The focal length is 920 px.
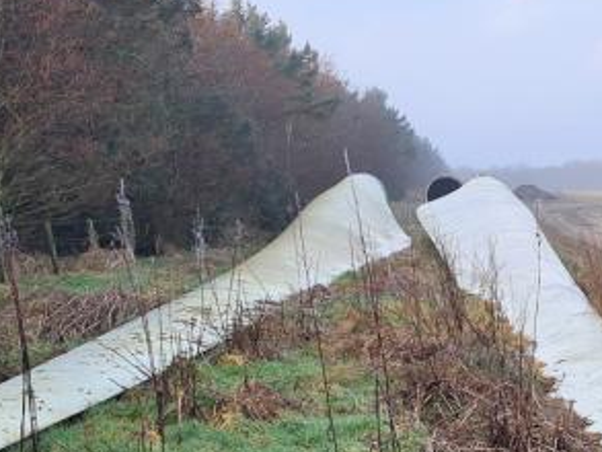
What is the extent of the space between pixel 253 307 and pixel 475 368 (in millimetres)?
3246

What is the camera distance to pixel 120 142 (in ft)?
62.9

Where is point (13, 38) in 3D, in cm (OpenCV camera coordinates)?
(-475, -310, 1524)

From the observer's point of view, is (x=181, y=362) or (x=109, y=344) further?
(x=109, y=344)

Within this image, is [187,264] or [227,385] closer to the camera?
[227,385]

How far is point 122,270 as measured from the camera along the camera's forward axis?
13973 mm

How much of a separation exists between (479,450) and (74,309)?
17.7 ft

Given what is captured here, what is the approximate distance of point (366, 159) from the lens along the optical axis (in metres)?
48.7

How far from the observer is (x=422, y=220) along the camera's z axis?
20408 mm

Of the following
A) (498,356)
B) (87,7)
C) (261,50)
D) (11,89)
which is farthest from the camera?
(261,50)

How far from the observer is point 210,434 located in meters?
6.10

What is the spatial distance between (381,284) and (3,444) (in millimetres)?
7284

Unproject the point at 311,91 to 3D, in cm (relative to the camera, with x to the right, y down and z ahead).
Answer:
(48, -633, 4341)

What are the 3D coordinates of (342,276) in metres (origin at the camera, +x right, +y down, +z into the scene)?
(0.68, 0.84, 15.20)

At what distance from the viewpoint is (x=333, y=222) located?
2030 centimetres

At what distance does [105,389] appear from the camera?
22.9 ft

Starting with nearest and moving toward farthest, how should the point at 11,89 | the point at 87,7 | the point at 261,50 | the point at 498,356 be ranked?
the point at 498,356 → the point at 11,89 → the point at 87,7 → the point at 261,50

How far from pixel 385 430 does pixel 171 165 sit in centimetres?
1669

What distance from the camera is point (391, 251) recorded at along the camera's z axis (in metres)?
19.4

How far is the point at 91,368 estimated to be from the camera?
24.7ft

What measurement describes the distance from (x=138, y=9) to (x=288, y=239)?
8.62 metres

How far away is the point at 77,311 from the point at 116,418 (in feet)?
10.9

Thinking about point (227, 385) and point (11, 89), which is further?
point (11, 89)
